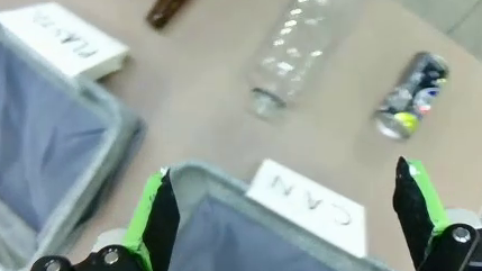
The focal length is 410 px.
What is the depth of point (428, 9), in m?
1.64
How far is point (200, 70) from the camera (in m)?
0.50
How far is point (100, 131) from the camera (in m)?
0.45
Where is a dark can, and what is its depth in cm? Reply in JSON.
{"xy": [414, 95], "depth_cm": 48.1}
